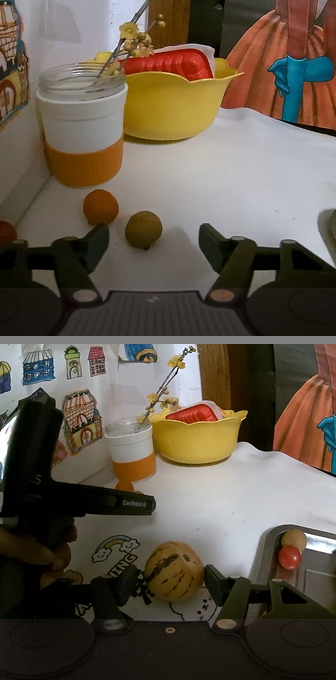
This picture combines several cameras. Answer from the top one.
how wide the brownish-green round fruit at column 144, row 228 is? (in centimetres) Answer: About 3.0 centimetres, judging by the image.
I'd like the distance from the camera to the yellow scalloped plastic bowl at column 170, row 110. (in centimetres) Answer: That's 25.2 centimetres.
Estimate the camera's range to the white table at column 230, row 167. (in centimetres) Answer: 27.3 centimetres, roughly.
Which is nearer to us in this shot, the red moulded tray at column 173, row 66 or the orange round fruit at column 101, row 206? Answer: Pretty sure it's the orange round fruit.
